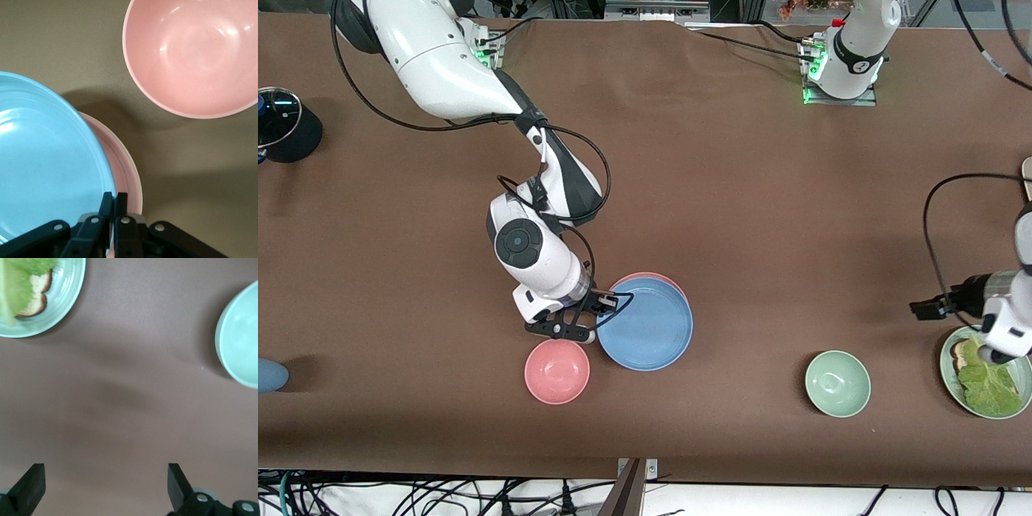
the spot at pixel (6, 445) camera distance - 35 cm.
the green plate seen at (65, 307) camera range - 27 cm.
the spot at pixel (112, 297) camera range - 29 cm.
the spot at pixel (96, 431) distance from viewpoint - 35 cm.
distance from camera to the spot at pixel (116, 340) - 30 cm.
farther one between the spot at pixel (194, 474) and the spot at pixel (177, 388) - The spot at pixel (194, 474).
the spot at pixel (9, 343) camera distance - 30 cm.
